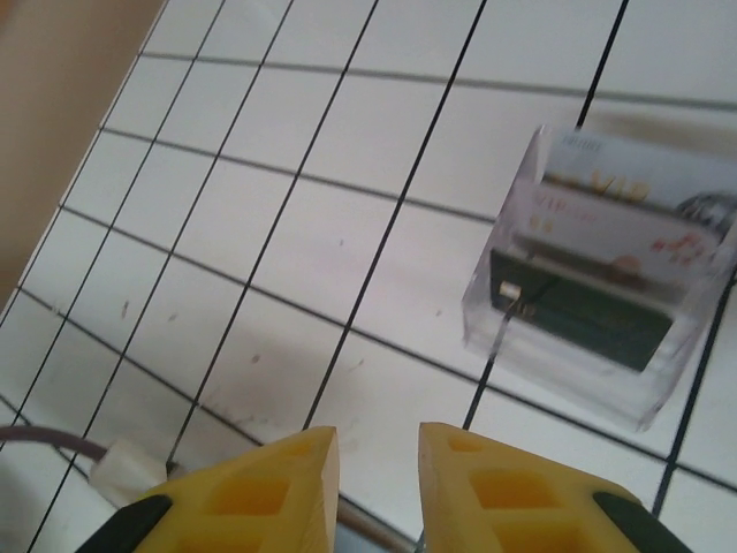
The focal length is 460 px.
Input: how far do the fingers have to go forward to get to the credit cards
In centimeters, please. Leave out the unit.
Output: 12.8
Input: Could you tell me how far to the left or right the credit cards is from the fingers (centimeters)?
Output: 10.7 to the right
